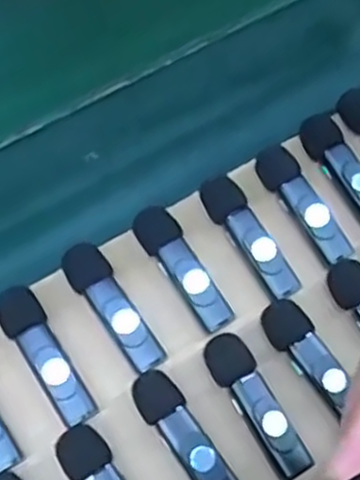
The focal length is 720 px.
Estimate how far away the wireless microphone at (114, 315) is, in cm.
32.3
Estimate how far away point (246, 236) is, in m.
0.33
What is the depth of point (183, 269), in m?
0.32
